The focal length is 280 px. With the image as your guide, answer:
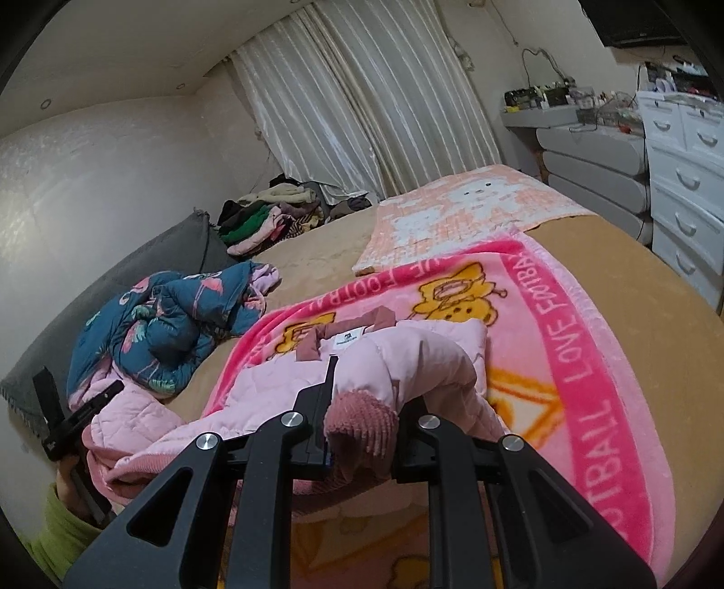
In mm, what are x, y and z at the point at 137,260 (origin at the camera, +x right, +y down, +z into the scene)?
(-1567, -260, 1483)

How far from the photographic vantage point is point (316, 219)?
8.280 feet

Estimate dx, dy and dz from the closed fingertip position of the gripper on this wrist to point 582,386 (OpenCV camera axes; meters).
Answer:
(0.303, 0.086, 0.144)

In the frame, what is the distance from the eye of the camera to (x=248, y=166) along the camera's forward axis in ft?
8.981

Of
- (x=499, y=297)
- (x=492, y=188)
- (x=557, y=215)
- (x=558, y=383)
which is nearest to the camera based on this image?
(x=558, y=383)

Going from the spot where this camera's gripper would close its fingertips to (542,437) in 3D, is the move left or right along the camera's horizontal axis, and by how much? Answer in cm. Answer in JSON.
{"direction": "right", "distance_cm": 22.5}

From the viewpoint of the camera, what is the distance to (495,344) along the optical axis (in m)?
0.422

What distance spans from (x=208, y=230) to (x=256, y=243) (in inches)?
18.59

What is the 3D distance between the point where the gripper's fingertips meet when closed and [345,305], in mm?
648

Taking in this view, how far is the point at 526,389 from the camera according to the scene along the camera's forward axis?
1.064 ft

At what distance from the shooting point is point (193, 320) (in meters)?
0.956

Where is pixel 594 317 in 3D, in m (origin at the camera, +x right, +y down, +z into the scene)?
(0.390, 0.034, 0.338)

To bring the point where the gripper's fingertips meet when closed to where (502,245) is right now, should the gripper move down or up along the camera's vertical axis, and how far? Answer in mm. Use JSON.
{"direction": "up", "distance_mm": 162}

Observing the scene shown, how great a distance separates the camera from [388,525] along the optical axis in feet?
0.839

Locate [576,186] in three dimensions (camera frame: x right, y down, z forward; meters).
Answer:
(1.452, -0.742, 1.328)

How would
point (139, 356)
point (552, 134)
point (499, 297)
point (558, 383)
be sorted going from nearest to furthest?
1. point (558, 383)
2. point (499, 297)
3. point (139, 356)
4. point (552, 134)

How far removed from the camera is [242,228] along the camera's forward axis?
2130mm

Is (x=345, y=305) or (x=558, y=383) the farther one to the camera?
(x=345, y=305)

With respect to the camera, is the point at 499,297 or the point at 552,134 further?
the point at 552,134

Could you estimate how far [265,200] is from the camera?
2289 millimetres

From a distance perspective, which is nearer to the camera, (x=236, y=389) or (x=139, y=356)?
(x=236, y=389)

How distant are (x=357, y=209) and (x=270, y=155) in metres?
1.208

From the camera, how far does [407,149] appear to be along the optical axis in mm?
2388

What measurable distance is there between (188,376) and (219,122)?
2991 millimetres

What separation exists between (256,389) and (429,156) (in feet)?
8.528

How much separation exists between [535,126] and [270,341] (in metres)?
2.314

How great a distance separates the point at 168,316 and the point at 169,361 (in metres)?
0.179
